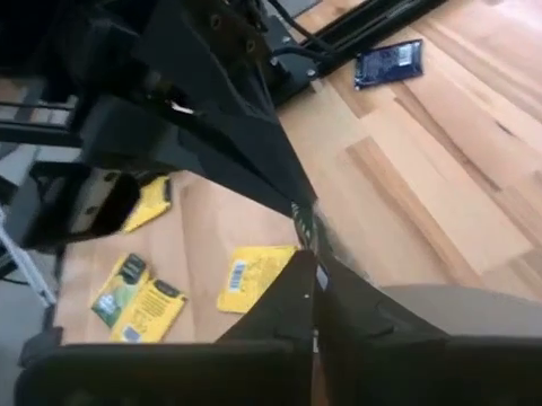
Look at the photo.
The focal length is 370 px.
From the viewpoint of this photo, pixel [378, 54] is 0.425 metres away.
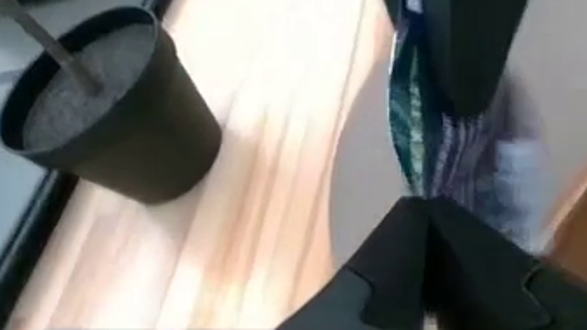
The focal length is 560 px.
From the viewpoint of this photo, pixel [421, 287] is 0.075 metres away.
